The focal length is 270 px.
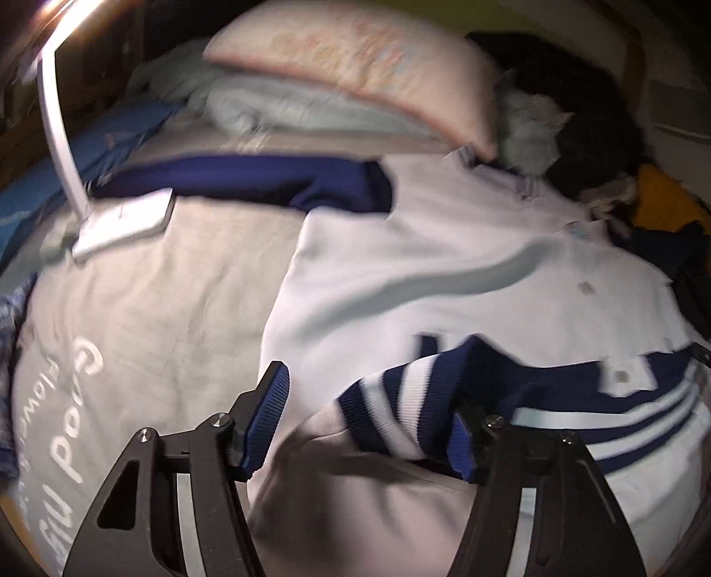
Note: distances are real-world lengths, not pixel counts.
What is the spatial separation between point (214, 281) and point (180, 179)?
0.18 metres

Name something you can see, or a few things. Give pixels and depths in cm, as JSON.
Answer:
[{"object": "striped cuff", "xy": [382, 413], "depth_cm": 10.7}, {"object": "pink pillow", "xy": [356, 71], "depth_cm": 39.3}, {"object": "grey sheet", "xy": [147, 311], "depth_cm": 16.2}, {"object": "white jacket", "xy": [445, 249], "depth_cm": 25.0}]

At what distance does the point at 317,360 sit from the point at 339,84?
529mm

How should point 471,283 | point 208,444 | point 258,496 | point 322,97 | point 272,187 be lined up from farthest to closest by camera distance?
point 322,97 > point 272,187 > point 471,283 > point 258,496 > point 208,444

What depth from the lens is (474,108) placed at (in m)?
0.40

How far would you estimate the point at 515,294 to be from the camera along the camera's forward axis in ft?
0.73

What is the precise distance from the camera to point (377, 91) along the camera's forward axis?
1.370 ft

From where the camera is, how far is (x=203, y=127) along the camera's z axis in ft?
1.60

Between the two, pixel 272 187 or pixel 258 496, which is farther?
pixel 272 187

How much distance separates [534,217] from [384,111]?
0.35 meters

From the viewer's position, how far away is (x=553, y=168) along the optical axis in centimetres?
44.7

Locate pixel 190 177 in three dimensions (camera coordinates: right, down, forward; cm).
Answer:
(-19.8, -14.4, 26.5)

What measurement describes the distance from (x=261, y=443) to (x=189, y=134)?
668 millimetres

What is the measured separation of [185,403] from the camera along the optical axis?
0.419 feet

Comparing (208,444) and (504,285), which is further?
(504,285)

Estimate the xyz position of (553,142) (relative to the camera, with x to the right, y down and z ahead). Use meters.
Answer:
(0.497, -0.383, 0.459)

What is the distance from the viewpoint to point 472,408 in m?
0.09

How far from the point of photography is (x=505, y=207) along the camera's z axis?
0.35 m
